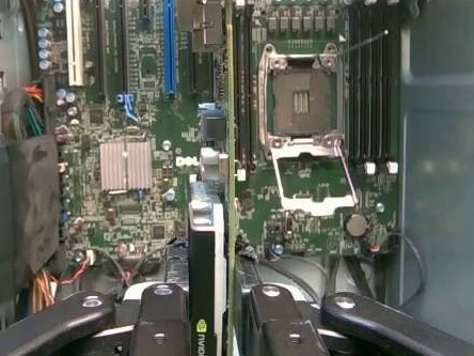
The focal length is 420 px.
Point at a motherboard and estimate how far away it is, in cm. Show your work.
Pixel: (143, 124)
Edges: (58, 113), (397, 78)
Span in the image = √((397 - 58)² + (113 - 78)²) = 341 px
True span ≈ 30.4 cm
Distance = focal length × true span / span in the image = 420 × 30.4 / 341 = 37.4 cm
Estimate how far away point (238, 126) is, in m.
0.372
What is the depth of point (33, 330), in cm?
8.6
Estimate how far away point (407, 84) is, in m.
0.367
